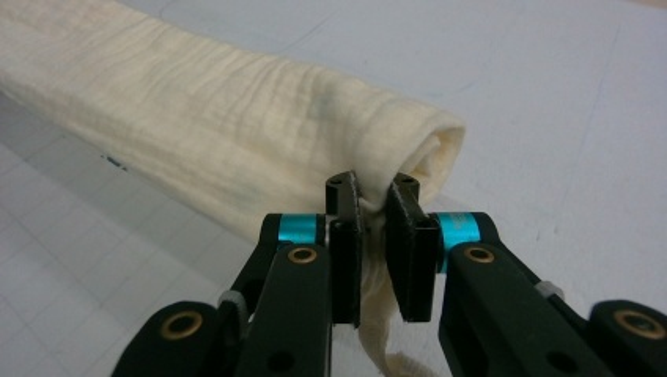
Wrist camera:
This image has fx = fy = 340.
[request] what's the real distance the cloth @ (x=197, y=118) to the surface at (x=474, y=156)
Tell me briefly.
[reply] It comes to 14.2 cm.
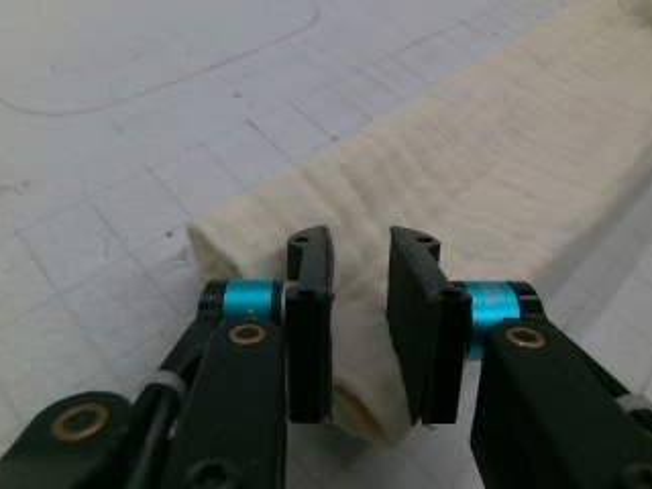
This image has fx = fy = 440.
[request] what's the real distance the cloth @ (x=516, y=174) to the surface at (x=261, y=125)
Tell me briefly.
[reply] It comes to 9.4 cm.
